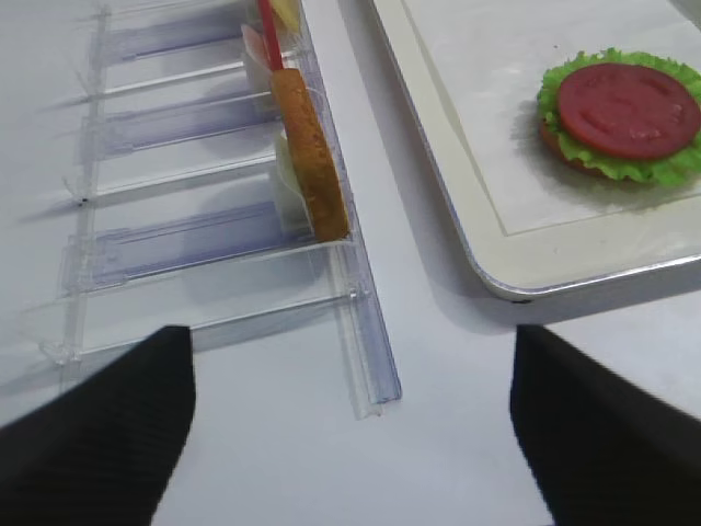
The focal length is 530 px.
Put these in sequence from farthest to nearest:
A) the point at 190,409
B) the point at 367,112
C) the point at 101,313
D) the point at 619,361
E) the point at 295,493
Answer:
the point at 367,112 > the point at 101,313 > the point at 619,361 > the point at 295,493 > the point at 190,409

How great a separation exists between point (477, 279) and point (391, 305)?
5.2 cm

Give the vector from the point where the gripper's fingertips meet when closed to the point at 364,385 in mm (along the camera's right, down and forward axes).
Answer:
(5, 50, 162)

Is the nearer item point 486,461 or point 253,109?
point 486,461

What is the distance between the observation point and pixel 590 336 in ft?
0.946

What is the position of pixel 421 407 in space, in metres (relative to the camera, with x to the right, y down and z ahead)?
(0.035, 0.086, 0.274)

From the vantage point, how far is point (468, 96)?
392 mm

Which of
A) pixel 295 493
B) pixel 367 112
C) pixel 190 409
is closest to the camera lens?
pixel 190 409

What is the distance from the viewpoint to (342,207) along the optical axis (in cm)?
27.6

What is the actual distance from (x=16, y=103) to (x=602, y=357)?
46.2 cm

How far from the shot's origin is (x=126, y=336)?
1.019 feet

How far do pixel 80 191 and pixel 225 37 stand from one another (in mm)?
180

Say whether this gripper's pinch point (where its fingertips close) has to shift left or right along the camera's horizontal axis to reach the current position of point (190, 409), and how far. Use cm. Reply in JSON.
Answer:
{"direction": "left", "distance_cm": 3.4}

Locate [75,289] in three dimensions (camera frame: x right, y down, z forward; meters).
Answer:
(-0.169, 0.032, 0.331)

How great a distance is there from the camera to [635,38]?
0.411 m

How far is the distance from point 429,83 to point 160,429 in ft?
1.170

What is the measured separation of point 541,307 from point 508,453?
8.2 cm

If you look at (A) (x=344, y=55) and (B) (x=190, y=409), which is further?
(A) (x=344, y=55)

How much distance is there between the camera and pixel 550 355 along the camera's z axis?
9.9 centimetres

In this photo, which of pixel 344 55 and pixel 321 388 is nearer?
pixel 321 388

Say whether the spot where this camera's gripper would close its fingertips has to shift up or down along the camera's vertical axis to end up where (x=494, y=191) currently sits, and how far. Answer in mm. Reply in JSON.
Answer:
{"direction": "up", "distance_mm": 58}

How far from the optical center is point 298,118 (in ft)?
0.845

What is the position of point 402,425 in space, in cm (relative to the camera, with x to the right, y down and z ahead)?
(2.5, 9.4, 27.0)

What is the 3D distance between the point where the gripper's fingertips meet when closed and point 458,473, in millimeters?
166

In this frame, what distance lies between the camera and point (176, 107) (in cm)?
41.6

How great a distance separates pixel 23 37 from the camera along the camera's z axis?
0.487 metres

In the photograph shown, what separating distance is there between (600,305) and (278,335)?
18.0 cm
